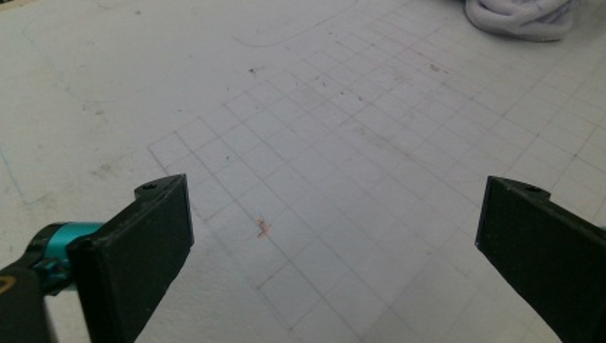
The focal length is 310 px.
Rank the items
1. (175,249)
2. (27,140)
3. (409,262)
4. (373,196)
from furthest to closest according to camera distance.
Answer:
(27,140) > (373,196) > (409,262) > (175,249)

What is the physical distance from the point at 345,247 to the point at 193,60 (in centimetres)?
19.6

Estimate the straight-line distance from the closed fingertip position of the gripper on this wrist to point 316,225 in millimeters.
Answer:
58

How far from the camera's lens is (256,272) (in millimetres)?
152

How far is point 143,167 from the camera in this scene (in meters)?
0.190

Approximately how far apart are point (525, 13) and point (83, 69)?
1.223 feet

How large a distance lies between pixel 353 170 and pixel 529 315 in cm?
10.9

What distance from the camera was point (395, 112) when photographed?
8.62 inches

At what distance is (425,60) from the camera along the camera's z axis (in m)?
0.255

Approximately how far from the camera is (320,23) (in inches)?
11.34

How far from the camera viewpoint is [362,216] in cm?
17.0

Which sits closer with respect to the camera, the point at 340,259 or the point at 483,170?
the point at 340,259

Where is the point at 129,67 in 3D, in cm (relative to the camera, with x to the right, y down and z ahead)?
(-14.1, -8.4, 24.9)

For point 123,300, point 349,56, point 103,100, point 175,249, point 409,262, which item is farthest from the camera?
point 349,56

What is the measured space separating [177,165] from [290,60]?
0.416 feet

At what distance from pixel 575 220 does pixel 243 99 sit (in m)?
0.199

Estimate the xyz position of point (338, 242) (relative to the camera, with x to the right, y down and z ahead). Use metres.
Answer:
(0.018, 0.037, 0.162)

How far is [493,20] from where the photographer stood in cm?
27.5

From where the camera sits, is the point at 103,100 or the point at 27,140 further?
the point at 103,100

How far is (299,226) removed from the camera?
6.57 inches

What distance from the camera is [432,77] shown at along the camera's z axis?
24.2 centimetres

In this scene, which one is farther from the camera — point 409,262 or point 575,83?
point 575,83

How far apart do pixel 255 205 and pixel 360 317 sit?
0.079 metres

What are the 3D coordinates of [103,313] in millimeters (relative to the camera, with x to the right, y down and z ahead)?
(-38, 27, 59)

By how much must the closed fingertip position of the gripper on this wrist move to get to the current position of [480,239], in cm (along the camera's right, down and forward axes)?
(4.7, 1.4, -1.5)

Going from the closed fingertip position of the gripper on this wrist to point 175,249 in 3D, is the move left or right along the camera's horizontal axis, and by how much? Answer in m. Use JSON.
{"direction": "left", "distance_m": 0.045}

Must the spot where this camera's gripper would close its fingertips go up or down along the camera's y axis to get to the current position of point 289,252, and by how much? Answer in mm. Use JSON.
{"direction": "down", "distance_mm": 34}
